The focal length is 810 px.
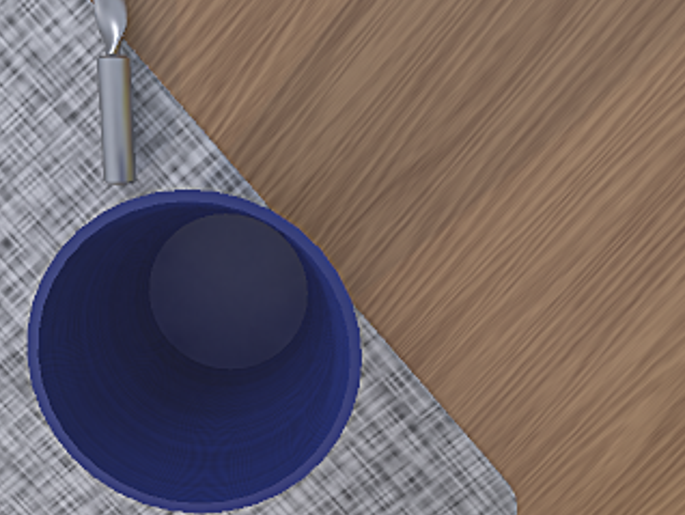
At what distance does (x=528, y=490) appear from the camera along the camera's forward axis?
0.977 ft

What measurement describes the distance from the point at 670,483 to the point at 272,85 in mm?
199

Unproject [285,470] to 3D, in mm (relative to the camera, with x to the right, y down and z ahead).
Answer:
(-15, 57, 216)

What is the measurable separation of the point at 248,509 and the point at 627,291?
15.6 centimetres

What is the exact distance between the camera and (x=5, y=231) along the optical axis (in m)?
0.277

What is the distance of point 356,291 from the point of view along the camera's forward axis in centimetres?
28.3

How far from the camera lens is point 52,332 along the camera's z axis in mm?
213

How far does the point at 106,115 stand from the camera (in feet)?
0.850

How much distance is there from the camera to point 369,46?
0.267m

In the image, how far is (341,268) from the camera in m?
0.281

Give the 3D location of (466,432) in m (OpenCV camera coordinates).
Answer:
(0.044, 0.063, 0.293)

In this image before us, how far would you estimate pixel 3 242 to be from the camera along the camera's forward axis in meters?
0.277

